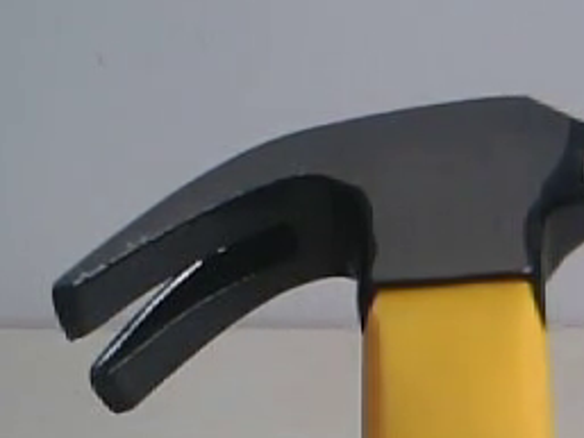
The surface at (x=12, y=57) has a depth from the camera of 40.0cm.
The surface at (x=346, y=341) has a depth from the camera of 44.6cm.
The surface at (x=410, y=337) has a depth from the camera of 11.9cm.
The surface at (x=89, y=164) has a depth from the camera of 42.6cm.
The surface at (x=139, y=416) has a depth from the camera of 44.0cm.
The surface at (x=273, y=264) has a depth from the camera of 15.0cm.
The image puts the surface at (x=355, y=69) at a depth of 36.7cm.
